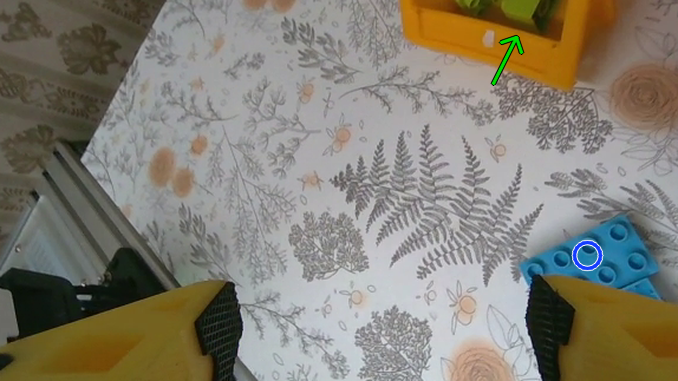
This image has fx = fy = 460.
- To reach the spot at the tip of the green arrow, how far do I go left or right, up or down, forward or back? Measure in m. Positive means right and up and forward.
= (0.081, 0.005, 0.195)
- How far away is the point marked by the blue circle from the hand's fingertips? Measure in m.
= 0.188
